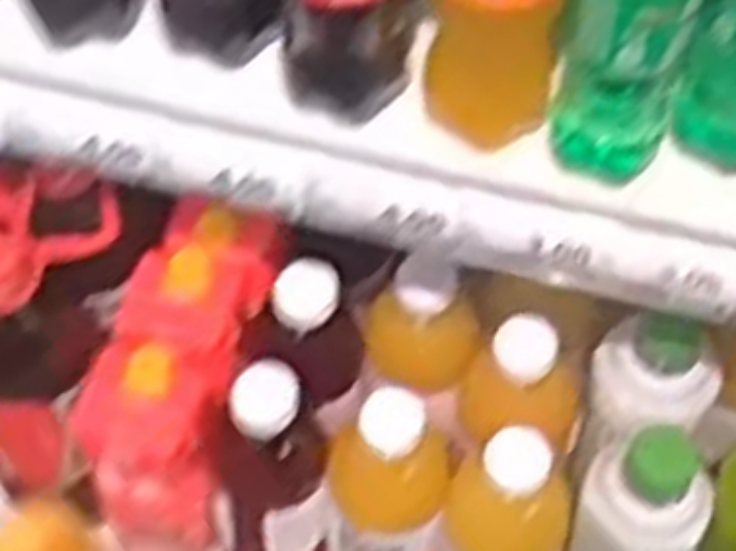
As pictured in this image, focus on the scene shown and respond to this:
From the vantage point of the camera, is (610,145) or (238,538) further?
(238,538)

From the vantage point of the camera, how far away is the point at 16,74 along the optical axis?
87.4 centimetres

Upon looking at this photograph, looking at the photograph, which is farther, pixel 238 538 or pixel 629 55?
pixel 238 538

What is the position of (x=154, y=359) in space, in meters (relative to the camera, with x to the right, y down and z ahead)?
(-0.134, 0.052, 0.953)

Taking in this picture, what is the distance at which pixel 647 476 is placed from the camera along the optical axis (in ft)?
2.88

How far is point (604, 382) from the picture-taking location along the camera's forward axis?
985 millimetres

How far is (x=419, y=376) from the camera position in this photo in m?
1.02

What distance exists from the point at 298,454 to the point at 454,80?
0.32 metres

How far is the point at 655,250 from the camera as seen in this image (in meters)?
0.80

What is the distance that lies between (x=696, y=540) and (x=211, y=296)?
0.34 metres

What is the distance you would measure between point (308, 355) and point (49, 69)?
0.922ft

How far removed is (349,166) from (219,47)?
10.5 centimetres

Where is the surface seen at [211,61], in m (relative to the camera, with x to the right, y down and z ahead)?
(-0.090, -0.123, 0.859)

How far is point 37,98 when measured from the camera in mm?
852

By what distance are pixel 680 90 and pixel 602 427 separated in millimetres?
279

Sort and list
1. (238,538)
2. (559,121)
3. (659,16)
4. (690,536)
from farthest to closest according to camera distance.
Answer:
(238,538) > (690,536) > (559,121) > (659,16)

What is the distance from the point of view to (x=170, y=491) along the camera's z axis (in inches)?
38.30

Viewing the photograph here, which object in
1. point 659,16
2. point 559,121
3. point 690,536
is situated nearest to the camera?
point 659,16

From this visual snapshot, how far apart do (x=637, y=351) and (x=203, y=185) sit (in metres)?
0.31

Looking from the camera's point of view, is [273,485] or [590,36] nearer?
[590,36]

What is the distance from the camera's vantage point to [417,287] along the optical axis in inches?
38.66

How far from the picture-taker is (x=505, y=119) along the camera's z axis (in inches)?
31.42

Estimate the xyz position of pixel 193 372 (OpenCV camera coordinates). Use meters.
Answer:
(-0.112, 0.062, 0.970)
